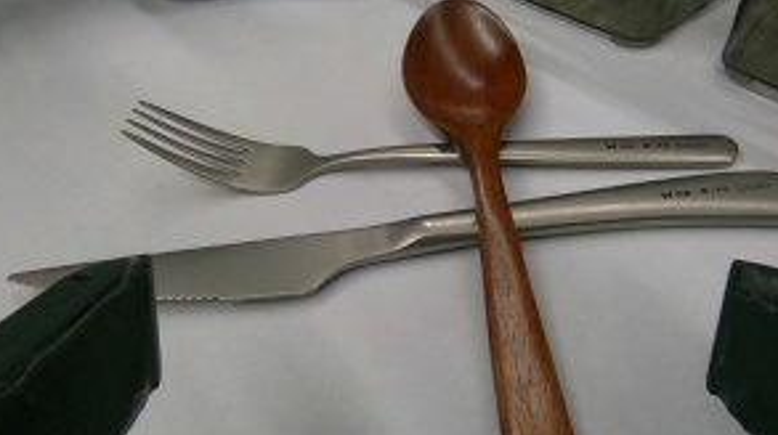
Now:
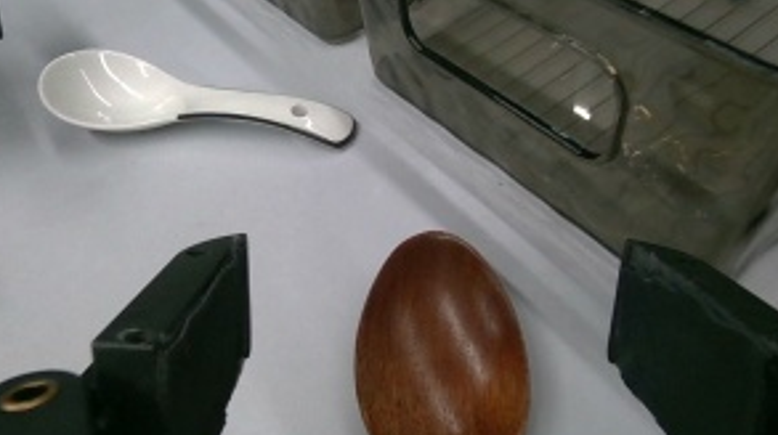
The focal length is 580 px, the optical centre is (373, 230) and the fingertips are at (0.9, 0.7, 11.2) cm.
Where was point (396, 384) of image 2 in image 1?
[433, 67]
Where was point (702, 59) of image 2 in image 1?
out of view
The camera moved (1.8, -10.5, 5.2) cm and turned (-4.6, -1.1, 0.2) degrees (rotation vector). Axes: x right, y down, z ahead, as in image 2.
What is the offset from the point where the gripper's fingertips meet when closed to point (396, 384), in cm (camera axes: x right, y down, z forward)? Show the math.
Match in image 1: (433, 67)
Lens distortion: small
With the camera's turn undone = (433, 67) rotated by (4.6, 1.1, -0.2) degrees = (445, 15)
Parallax in y = 15 - 384 = -369 px
Pixels from centre = 15 - 230 = -215 px
Depth = (focal length * move down - pixels from centre * move ahead) / parallax = (580 * (-10.5) - (-215) * 5.2) / (-369) = (-6090 - (-1118)) / (-369) = -4972 / (-369) = 13.5 cm
Right of the camera = (x - centre x) * depth / focal length = (396 - 373) * 13.5 / 580 = 0.5 cm
Down from the camera = (y - centre y) * depth / focal length = (384 - 230) * 13.5 / 580 = 3.6 cm
From the fingertips = (right, down, depth) - fingertips = (0.5, 3.6, 13.5) - (0.9, 0.7, 11.2) = (-0.4, 2.9, 2.3) cm
Is that point where the fingertips would close? no
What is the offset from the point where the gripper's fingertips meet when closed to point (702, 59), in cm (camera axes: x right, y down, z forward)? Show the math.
Match in image 1: out of view, so can't triangulate
Depth by eye ~ 10.4 cm
Right of the camera = (x - centre x) * depth / focal length = (702 - 373) * 10.4 / 580 = 5.9 cm
Down from the camera = (y - centre y) * depth / focal length = (59 - 230) * 10.4 / 580 = -3.1 cm
From the fingertips = (right, down, depth) - fingertips = (5.9, -3.1, 10.4) - (0.9, 0.7, 11.2) = (5.0, -3.8, -0.8) cm
Is that point where the fingertips would close? no
